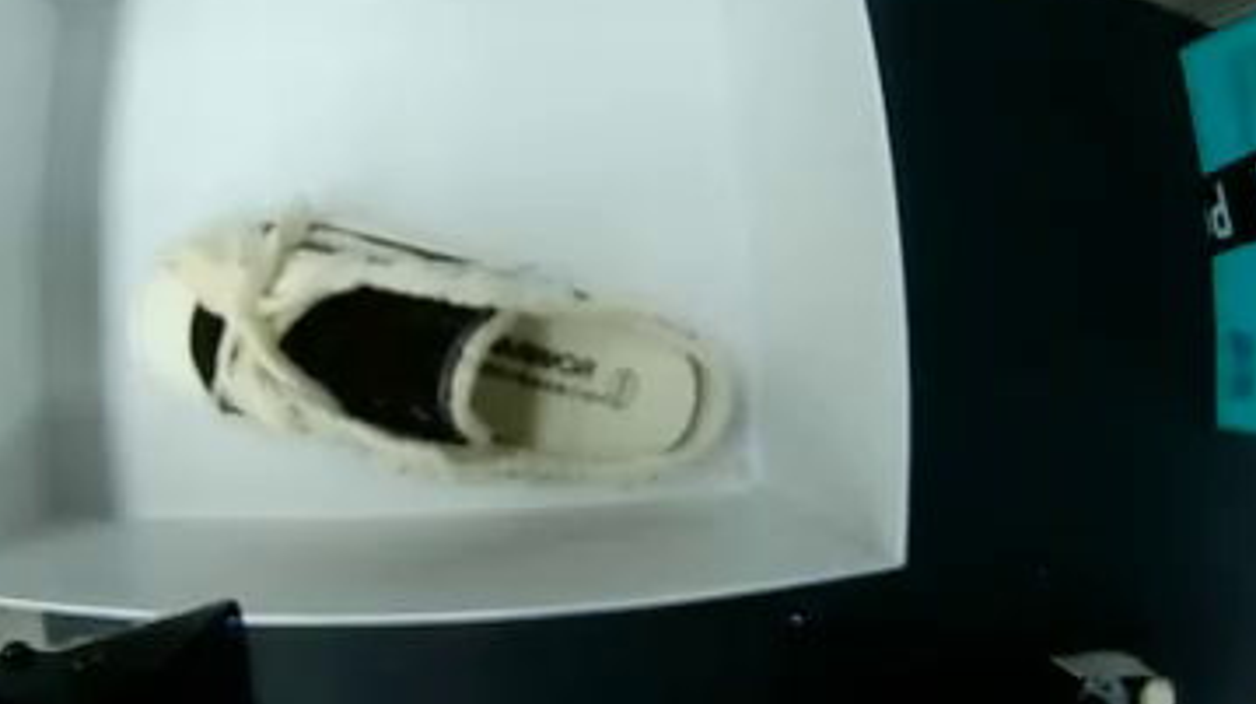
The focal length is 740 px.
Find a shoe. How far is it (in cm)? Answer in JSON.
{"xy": [432, 359], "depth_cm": 27.3}
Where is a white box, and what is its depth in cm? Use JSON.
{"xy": [509, 8], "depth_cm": 34.0}
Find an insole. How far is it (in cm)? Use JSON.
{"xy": [579, 383], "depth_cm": 31.6}
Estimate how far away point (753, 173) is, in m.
0.328
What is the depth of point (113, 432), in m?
0.337
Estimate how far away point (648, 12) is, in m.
0.342
